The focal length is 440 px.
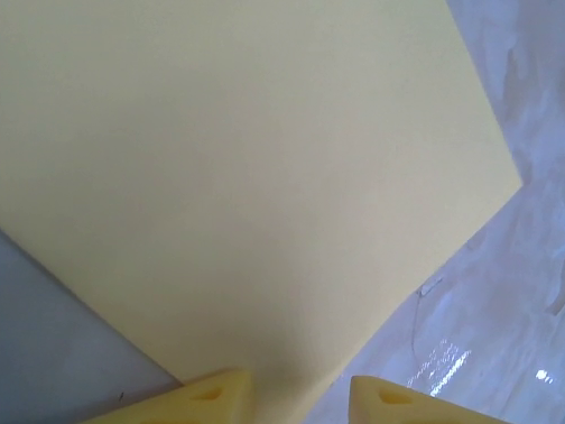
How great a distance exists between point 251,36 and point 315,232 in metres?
0.041

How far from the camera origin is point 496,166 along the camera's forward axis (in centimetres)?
13.2

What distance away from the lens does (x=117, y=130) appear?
71 millimetres

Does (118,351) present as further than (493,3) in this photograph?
No

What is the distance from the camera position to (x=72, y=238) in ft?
0.228

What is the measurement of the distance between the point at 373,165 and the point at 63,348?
7.3 centimetres

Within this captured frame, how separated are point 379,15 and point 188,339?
7.8cm

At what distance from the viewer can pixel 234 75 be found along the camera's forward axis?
80 millimetres

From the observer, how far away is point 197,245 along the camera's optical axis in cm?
8.1

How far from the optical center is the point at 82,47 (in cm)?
6.6

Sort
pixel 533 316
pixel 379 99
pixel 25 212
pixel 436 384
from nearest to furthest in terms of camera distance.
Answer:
1. pixel 25 212
2. pixel 379 99
3. pixel 436 384
4. pixel 533 316

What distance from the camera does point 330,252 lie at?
10.0cm

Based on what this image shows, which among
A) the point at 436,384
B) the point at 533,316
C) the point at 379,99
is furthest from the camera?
the point at 533,316

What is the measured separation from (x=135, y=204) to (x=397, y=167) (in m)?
0.063

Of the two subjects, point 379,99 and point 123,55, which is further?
point 379,99

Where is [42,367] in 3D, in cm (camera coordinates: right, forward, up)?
(-3.8, 7.0, -2.5)

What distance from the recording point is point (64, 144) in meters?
0.067

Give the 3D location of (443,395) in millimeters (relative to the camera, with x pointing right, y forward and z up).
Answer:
(52, 138, -60)

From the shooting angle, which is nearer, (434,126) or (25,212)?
(25,212)

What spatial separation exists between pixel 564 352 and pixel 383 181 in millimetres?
153

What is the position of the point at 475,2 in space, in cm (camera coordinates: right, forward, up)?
(5.0, 11.4, 5.4)

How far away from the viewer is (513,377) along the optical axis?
0.166 metres
